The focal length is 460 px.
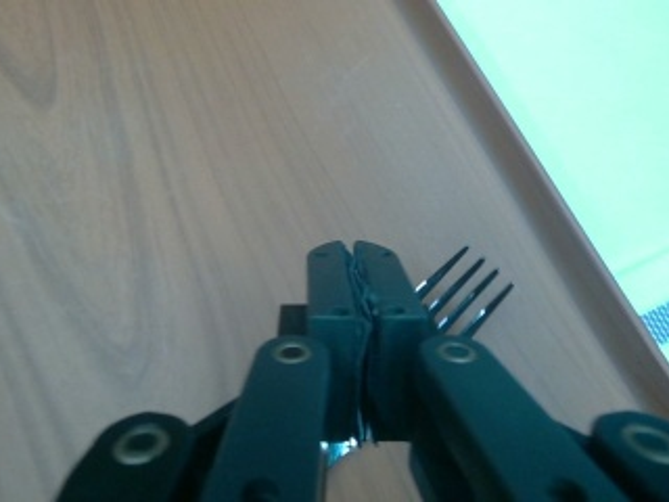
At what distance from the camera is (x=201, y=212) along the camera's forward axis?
0.155 meters

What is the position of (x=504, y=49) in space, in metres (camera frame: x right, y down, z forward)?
(0.069, -0.082, 0.189)

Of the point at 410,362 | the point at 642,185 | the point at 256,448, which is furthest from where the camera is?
the point at 642,185

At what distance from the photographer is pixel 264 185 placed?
0.160m

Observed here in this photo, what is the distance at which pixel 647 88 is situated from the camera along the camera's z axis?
0.625ft

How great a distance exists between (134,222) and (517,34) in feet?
0.556

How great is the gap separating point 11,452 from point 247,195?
0.349ft

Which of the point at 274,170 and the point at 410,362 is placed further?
the point at 274,170

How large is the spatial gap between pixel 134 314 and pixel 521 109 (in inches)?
6.35

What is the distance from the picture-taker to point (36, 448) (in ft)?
0.418

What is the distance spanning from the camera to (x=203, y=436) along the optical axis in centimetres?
6.1

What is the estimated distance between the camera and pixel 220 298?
0.147 metres

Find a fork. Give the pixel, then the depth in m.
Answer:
(479, 287), 0.155 m

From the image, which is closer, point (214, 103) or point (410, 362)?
point (410, 362)

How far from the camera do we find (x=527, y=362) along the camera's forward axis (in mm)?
150

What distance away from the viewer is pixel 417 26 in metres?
0.181

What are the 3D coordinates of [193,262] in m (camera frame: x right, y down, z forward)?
(-0.047, 0.004, 0.149)

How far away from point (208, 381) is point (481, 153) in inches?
4.91
